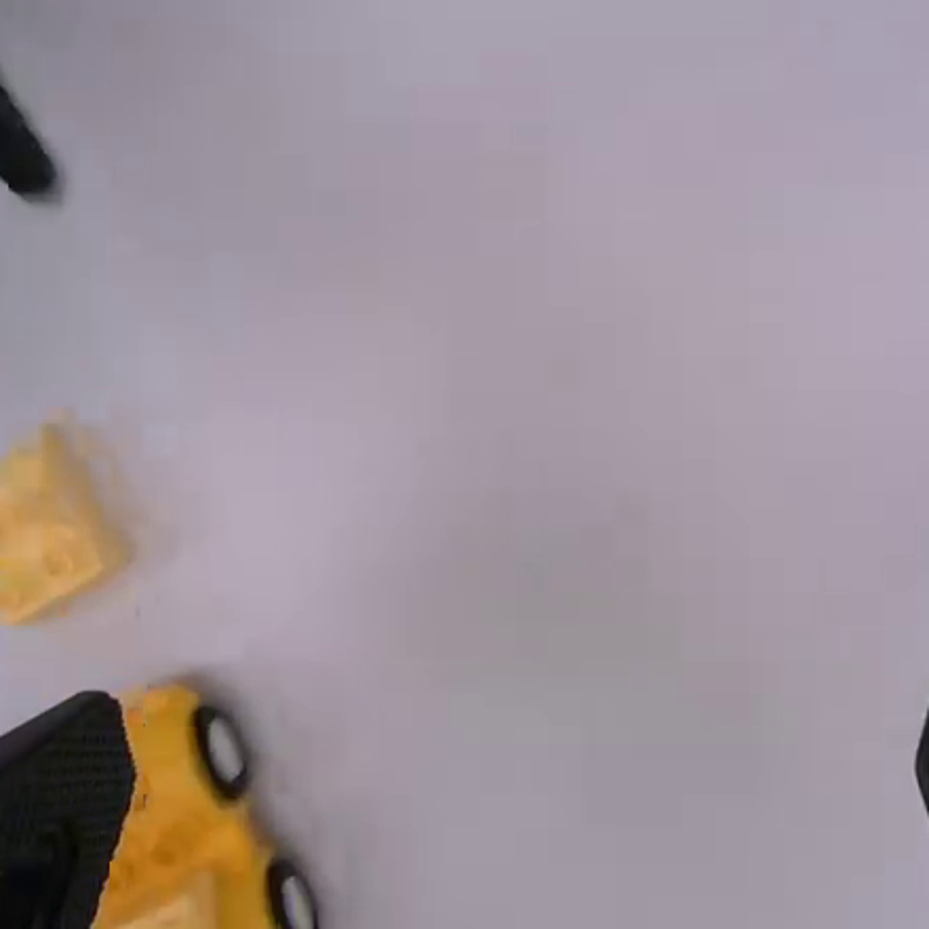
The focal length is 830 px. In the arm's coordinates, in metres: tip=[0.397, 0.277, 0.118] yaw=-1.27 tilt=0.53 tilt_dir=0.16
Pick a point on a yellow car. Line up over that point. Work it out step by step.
Yellow car: pixel (192, 866)
Going straight down, the gripper lands at: (483, 588)
Gap right in the picture ~ -0.076 m
Gap up in the picture ~ -0.065 m
Picture right, in the arm's axes = (cos(yaw), sin(yaw)) = (cos(-1.27), sin(-1.27)) = (0.296, -0.955)
Picture up, in the arm's axes = (-sin(yaw), cos(yaw)) = (0.955, 0.296)
Move = gap right * picture right + gap up * picture up = -0.076 * (0.296, -0.955) + (-0.065) * (0.955, 0.296) = (-0.085, 0.053) m
New position = tip + move = (0.397, 0.277) + (-0.085, 0.053) = (0.312, 0.330) m
Length of the move = sqrt((-0.085)**2 + 0.053**2) = 0.100 m
Already lined up (within 0.02 m)? 0.100 >= 0.02, so no
